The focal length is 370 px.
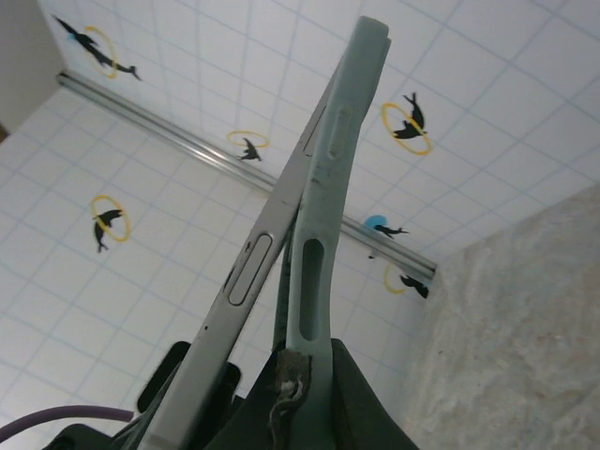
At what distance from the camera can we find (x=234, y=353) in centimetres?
71.2

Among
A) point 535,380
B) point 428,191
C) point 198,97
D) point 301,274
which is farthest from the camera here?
point 198,97

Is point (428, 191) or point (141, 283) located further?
point (141, 283)

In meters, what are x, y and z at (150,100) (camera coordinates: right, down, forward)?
(-0.330, -0.269, 0.787)

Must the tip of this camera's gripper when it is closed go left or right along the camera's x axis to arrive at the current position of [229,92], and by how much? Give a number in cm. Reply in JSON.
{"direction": "left", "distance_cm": 13.6}

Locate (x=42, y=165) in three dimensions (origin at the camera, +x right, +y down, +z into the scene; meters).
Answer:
(-0.542, -0.125, 0.754)

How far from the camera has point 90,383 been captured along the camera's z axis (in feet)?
2.112

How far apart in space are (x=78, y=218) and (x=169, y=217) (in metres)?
0.175

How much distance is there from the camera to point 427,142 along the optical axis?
559 mm

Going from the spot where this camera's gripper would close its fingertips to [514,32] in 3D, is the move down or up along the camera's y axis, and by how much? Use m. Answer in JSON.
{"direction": "up", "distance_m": 0.237}

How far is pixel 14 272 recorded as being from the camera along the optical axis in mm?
676

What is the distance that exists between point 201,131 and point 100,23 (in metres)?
0.259

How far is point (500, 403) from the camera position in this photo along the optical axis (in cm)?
43.3

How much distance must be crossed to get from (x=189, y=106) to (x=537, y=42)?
60.1cm

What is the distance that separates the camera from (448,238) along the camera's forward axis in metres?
0.740

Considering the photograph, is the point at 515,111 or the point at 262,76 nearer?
the point at 515,111

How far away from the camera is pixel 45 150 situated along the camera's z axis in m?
0.766

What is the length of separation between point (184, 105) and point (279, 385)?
2.528 feet

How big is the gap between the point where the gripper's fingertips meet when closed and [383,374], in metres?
0.742

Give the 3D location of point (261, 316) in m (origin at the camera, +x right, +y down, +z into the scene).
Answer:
(-0.087, 0.186, 0.750)

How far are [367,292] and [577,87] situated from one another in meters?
0.543

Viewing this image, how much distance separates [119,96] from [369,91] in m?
0.876

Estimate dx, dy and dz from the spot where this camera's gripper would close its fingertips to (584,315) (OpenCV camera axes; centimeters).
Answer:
(29.6, 6.1, 29.0)

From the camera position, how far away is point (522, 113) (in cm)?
45.2

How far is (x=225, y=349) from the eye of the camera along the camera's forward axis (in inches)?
3.53

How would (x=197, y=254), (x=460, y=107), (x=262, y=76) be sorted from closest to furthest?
(x=460, y=107) < (x=262, y=76) < (x=197, y=254)

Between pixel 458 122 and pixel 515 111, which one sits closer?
pixel 515 111
